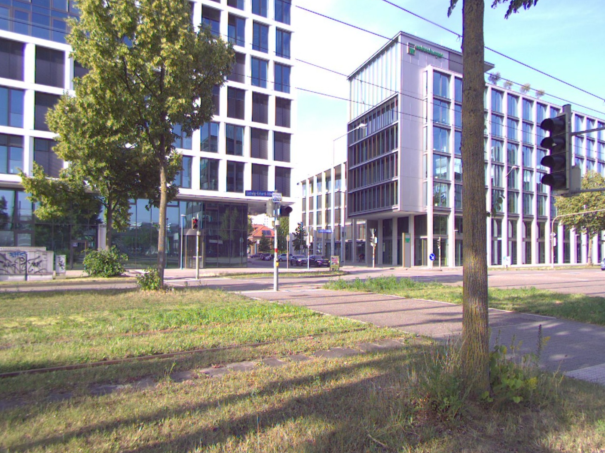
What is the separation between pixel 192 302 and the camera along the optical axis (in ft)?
32.5

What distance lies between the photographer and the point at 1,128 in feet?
97.2

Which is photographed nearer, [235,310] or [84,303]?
[235,310]

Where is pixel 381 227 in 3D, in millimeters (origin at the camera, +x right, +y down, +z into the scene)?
(12976, 176, 71426)

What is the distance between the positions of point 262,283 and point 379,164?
46350mm

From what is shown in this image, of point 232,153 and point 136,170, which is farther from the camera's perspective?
point 232,153

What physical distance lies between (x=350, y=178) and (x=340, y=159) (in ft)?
45.1

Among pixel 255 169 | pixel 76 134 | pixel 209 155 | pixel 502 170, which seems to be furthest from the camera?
pixel 502 170

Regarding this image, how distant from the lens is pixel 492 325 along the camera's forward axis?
7676 millimetres

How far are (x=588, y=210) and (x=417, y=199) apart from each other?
19723 millimetres

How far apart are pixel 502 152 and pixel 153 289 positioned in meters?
63.0

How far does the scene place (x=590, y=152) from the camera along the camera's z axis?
3125 inches

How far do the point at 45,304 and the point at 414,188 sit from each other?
50.3 metres

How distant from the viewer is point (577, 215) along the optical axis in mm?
52633

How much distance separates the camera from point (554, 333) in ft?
24.0

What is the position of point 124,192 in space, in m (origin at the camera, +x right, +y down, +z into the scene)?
(-10.04, -1.83, 23.19)

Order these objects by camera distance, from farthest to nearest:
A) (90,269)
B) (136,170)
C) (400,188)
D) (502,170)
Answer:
(502,170) > (400,188) > (136,170) > (90,269)

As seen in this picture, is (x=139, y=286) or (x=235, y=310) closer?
(x=235, y=310)

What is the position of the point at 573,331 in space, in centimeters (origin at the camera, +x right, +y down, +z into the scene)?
(457, 172, 752)

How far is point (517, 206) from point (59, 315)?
69133 millimetres

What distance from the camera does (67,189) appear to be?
69.0 feet

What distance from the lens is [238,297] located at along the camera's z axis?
1094cm

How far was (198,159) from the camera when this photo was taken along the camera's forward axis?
3818cm
